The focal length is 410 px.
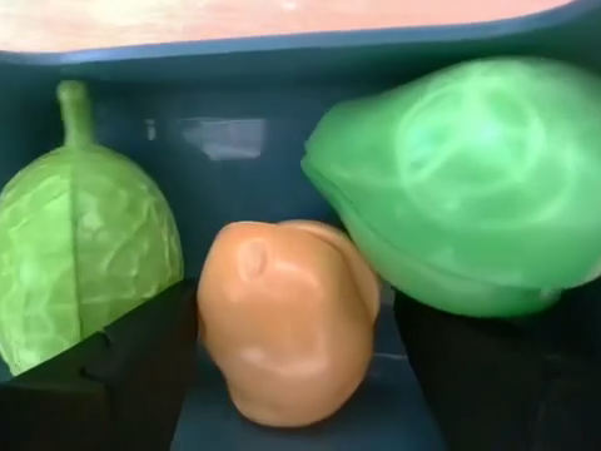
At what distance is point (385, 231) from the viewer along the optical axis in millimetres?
77

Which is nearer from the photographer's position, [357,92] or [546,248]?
[546,248]

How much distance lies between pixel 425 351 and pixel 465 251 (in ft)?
0.108

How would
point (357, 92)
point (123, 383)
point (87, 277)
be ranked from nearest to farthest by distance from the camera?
1. point (123, 383)
2. point (87, 277)
3. point (357, 92)

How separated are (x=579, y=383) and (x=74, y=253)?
0.092 metres

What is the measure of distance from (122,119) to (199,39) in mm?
37

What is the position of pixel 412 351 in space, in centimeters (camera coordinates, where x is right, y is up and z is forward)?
(2.7, -3.0, 10.0)

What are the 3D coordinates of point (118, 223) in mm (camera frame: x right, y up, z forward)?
(-42, 0, 90)

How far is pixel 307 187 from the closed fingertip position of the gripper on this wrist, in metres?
0.034

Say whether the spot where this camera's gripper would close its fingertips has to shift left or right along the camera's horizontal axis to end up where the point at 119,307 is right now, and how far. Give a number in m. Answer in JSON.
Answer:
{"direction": "left", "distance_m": 0.041}

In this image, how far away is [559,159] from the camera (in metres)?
0.064

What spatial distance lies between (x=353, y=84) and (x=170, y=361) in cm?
8.1

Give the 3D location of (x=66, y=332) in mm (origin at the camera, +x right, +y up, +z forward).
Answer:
(-50, -23, 82)

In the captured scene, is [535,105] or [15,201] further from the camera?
[15,201]

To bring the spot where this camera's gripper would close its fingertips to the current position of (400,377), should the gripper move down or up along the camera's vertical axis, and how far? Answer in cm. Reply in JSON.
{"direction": "down", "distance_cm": 2.6}

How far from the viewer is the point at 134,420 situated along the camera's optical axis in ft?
0.210

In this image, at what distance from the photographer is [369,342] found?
3.83 inches

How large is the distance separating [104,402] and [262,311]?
40mm

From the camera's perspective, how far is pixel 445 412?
0.284 ft

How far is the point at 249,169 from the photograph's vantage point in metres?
0.125

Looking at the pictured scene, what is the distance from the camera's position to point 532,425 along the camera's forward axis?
6.3 centimetres

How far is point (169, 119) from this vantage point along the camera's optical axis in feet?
0.419

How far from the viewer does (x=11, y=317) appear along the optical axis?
83mm

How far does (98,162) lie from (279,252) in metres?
0.049

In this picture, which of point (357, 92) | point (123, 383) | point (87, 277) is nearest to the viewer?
point (123, 383)

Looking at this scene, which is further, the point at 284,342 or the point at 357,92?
the point at 357,92

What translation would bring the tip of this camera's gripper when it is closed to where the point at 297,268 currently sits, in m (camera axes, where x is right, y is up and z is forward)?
(-0.001, 0.011, -0.022)
